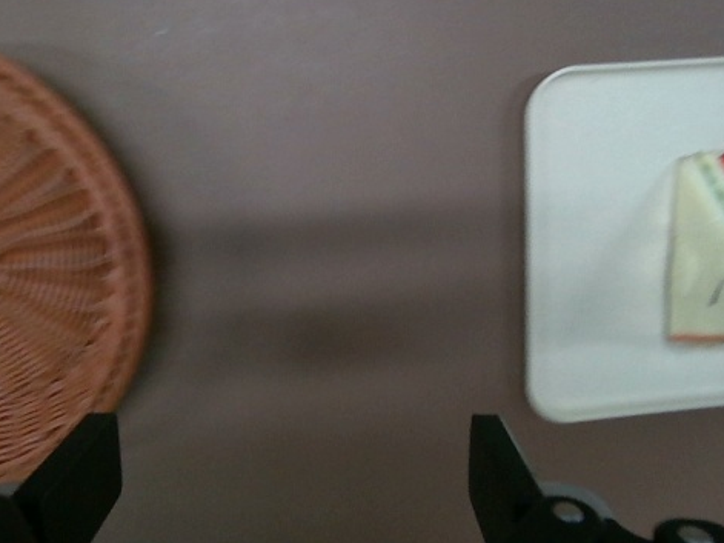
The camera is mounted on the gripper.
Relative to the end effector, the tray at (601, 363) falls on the right.
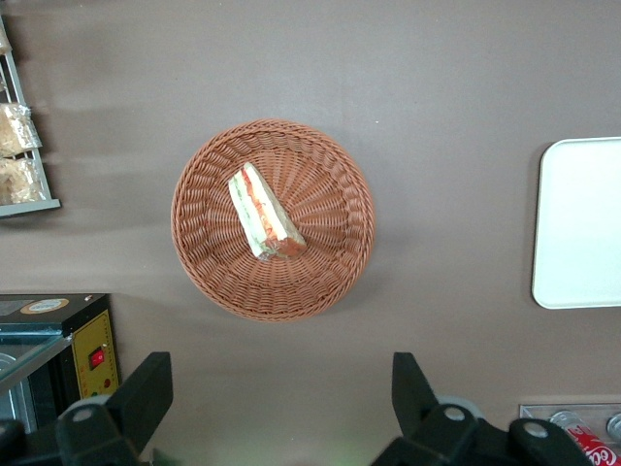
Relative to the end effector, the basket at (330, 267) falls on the right.
